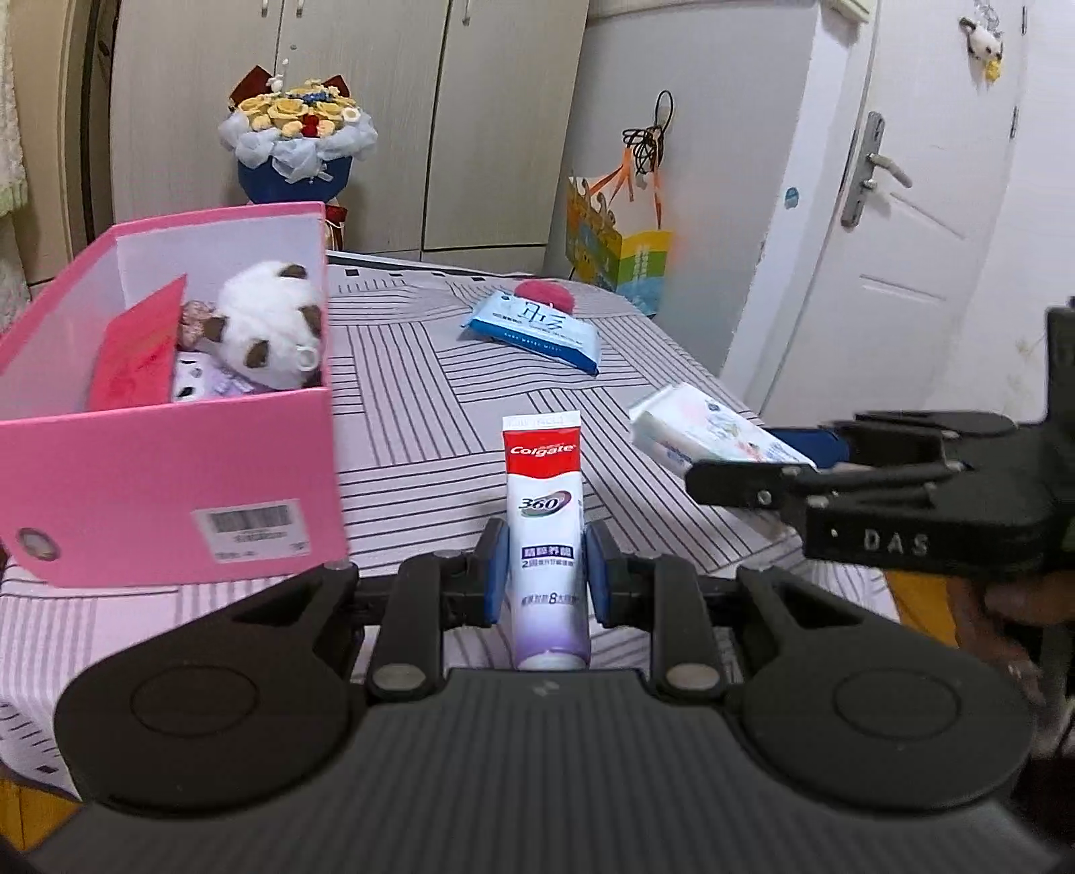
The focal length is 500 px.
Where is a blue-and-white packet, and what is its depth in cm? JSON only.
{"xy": [531, 326], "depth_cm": 43.7}
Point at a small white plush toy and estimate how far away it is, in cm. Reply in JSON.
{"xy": [263, 329], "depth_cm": 26.5}
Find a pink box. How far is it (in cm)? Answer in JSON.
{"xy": [158, 459], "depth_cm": 15.4}
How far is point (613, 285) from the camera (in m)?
0.900
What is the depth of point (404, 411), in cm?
35.4
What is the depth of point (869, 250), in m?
0.784
